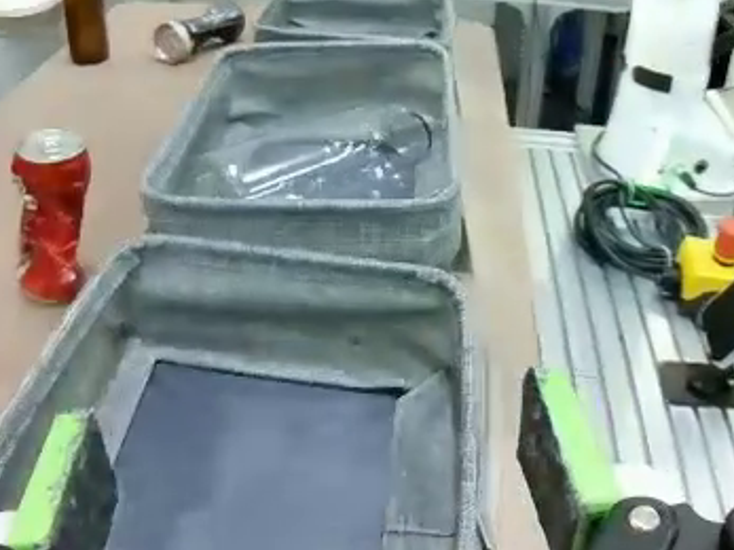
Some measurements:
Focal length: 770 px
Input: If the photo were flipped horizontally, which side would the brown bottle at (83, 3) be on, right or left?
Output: right
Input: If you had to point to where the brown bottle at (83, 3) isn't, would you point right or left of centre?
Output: right
